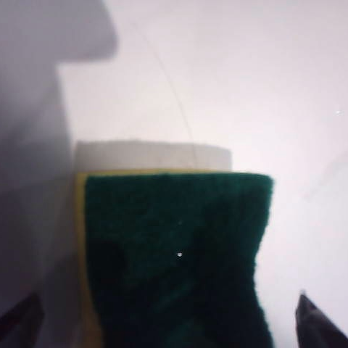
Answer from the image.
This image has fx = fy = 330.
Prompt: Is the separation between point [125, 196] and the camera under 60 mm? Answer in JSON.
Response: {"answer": false}

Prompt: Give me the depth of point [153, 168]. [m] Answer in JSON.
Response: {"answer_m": 0.129}

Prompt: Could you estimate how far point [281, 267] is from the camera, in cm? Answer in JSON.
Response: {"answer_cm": 15.8}

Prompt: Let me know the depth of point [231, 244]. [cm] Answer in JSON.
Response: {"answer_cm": 14.3}

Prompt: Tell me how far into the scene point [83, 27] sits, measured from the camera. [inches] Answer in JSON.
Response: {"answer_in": 4.7}

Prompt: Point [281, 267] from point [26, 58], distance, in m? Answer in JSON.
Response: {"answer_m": 0.138}

